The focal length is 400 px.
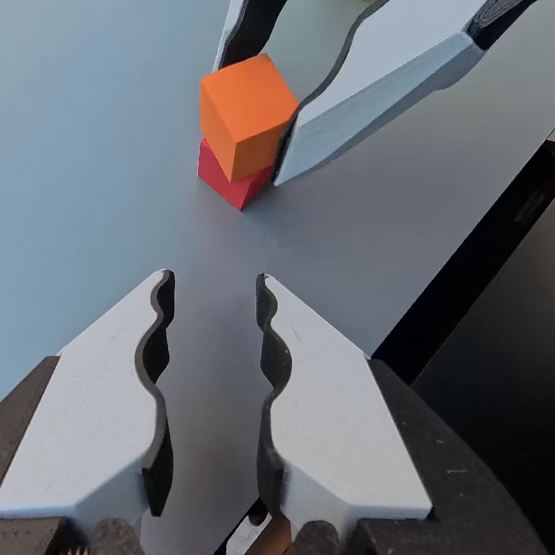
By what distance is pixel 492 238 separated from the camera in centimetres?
20.6

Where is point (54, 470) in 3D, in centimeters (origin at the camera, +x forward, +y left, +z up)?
(6.1, 3.8, -3.3)

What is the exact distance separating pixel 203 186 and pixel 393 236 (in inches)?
3.47

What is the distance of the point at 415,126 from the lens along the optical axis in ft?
0.694

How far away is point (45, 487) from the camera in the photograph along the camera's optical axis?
0.058m

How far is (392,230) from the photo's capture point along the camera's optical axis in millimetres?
193

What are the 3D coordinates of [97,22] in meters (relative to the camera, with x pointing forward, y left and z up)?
(0.187, 0.085, 0.117)

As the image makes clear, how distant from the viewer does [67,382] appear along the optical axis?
8.0cm

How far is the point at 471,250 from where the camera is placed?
202 millimetres

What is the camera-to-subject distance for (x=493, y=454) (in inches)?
6.81

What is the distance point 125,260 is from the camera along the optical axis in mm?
159

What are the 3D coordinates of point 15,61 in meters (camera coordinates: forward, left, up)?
(0.172, 0.117, 0.095)

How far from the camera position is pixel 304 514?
68 millimetres

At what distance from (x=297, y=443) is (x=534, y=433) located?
154 millimetres
